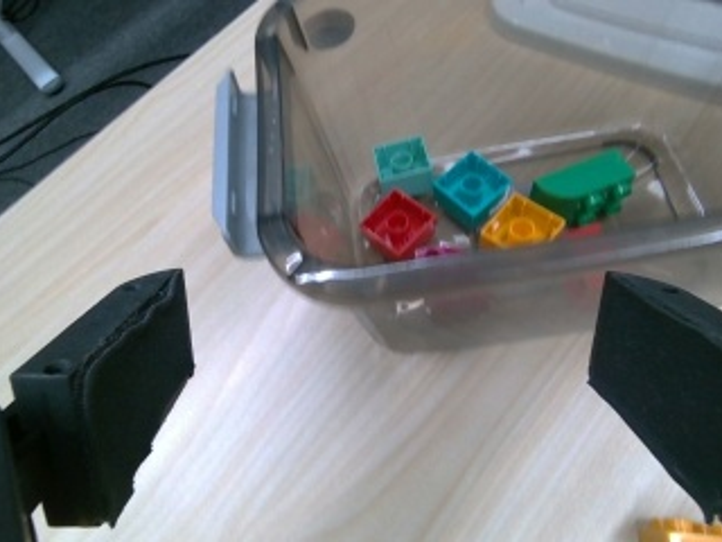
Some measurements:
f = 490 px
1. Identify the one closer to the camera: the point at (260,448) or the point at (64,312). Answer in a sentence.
Comparing the point at (260,448) with the point at (64,312), the nearer to the camera is the point at (260,448).
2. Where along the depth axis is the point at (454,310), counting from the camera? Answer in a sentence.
The estimated depth of the point at (454,310) from the camera is 19.7 cm.
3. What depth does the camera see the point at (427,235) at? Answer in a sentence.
The point at (427,235) has a depth from the camera of 28.4 cm.
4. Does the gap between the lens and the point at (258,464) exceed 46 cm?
no
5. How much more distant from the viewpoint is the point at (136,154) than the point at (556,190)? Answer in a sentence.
The point at (136,154) is farther from the camera than the point at (556,190) by 11.5 cm.
